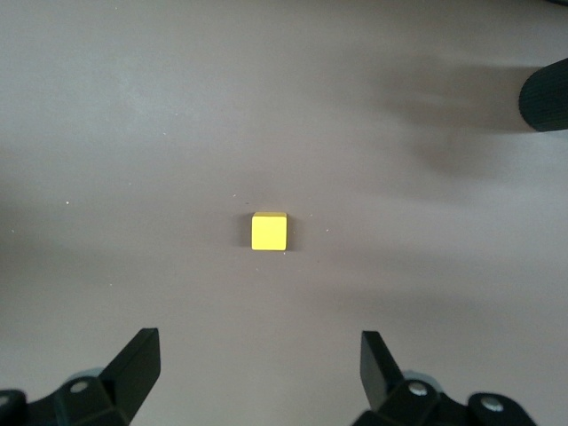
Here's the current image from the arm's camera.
The segment joining the surface at (461, 34) and the surface at (64, 311) has a length of 766 mm.
The surface at (134, 100) is at a depth of 518 mm.
The scene depth at the surface at (328, 334) is 573 mm.
The real-world distance between the surface at (211, 393) and the surface at (328, 334) is approximately 229 mm.
